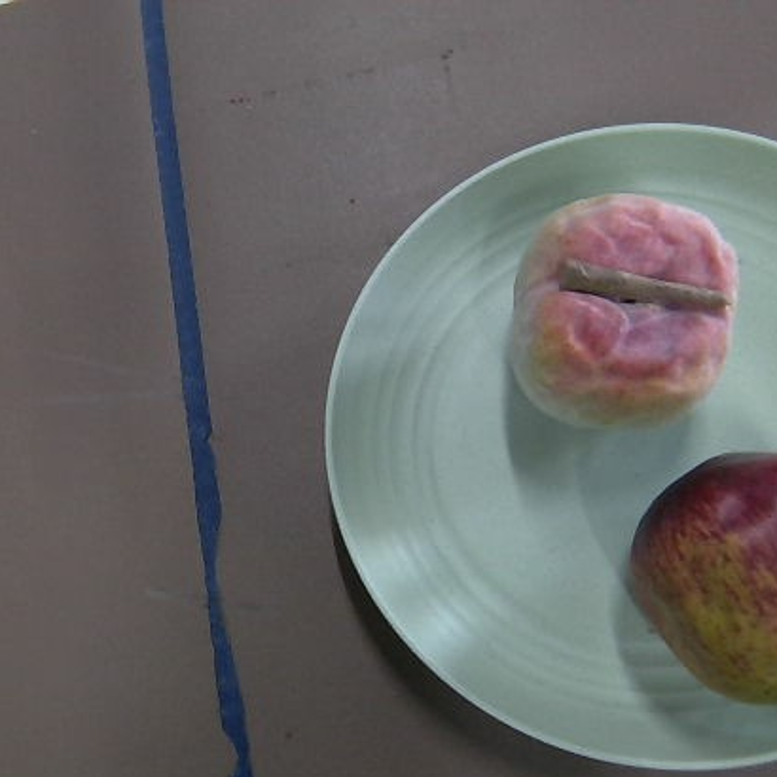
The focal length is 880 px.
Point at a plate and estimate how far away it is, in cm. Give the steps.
Pixel: (487, 516)
Endpoints: (601, 129), (601, 758)
Apparent size = 758 − 129 = 629 px
Physical size ≈ 22.9 cm
Depth = focal length × physical size ÷ apparent size = 880 × 22.9 ÷ 629 = 32.0 cm
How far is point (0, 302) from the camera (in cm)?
40.4
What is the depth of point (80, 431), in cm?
38.5
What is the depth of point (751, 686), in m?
0.257
